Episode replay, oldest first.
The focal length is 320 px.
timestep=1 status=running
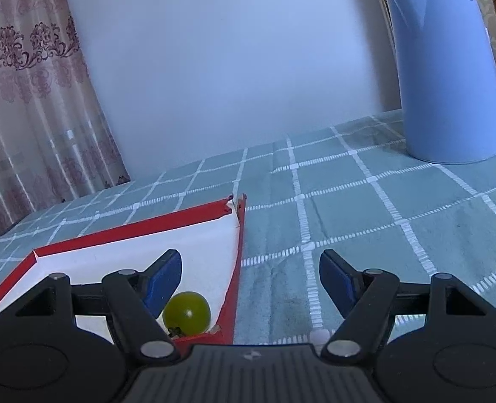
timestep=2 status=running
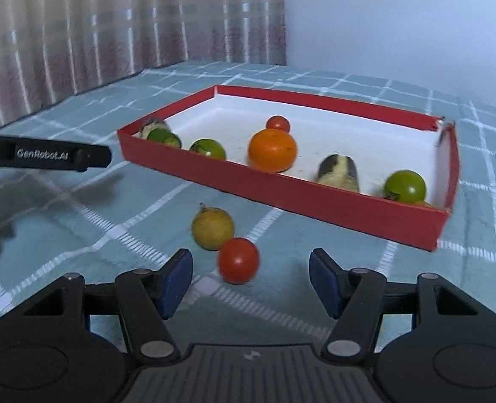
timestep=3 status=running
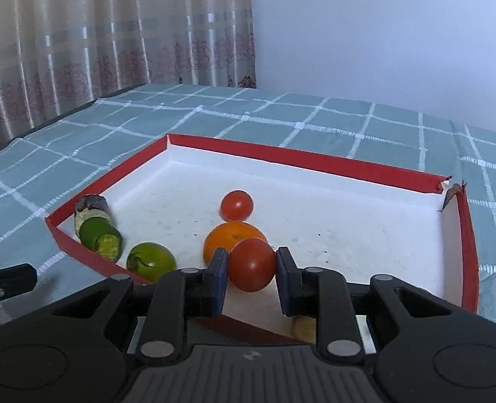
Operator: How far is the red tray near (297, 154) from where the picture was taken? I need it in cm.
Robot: 31 cm
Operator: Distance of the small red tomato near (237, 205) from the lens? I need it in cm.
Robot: 26 cm
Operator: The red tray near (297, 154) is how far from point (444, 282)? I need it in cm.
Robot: 18 cm
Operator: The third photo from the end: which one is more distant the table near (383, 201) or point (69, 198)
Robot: Point (69, 198)
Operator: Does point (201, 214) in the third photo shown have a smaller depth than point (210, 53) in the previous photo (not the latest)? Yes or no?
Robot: Yes
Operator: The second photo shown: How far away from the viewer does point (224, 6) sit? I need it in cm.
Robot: 113 cm
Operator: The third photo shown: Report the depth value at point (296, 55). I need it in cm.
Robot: 113 cm
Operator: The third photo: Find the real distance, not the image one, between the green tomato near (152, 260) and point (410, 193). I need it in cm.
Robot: 23 cm
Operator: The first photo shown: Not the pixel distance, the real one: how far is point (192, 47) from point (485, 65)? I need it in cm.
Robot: 99 cm
